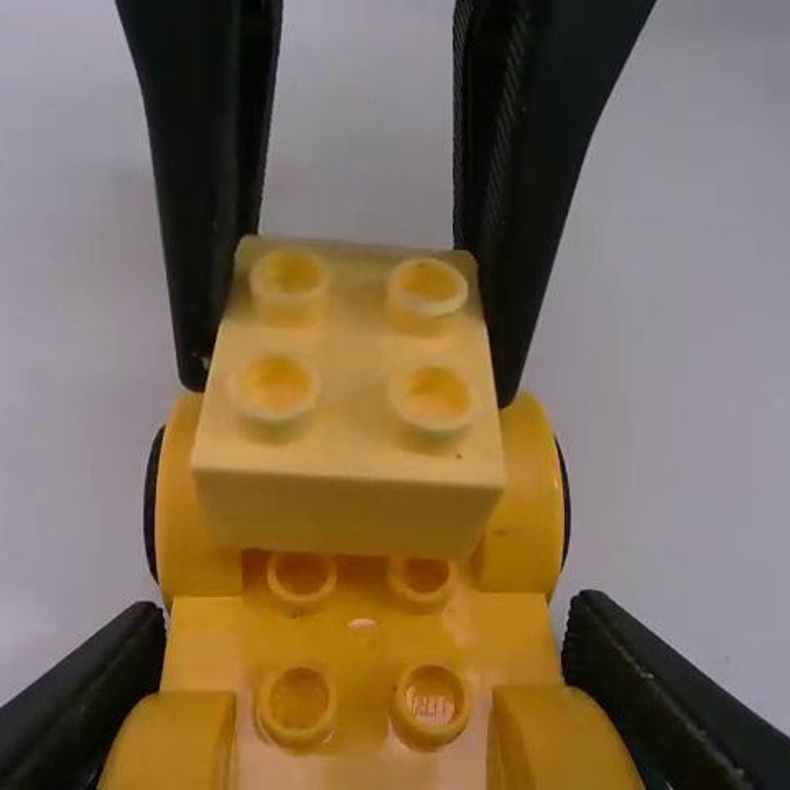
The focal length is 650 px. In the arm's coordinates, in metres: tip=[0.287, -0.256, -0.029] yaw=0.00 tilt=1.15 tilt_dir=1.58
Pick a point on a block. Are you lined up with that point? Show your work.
Block: at (349, 432)
Where the gripper would land if it went straight down: (364, 634)
Gap right in the image ≈ -0.001 m
Gap up in the image ≈ 0.008 m
Image right, in the arm's axes = (cos(yaw), sin(yaw)) = (cos(0.00), sin(0.00)) = (1.000, 0.000)
Image up, in the arm's axes = (-sin(yaw), cos(yaw)) = (0.000, 1.000)
Move = gap right × image right + gap up × image up = -0.001 × (1.000, 0.000) + 0.008 × (0.000, 1.000) = (-0.001, 0.008) m
New position = tip + move = (0.287, -0.256) + (-0.001, 0.008) = (0.286, -0.248) m
Distance to move = √((-0.001)² + 0.008²) = 0.008 m
Lined up (within 0.02 m)? 0.008 < 0.02, so yes
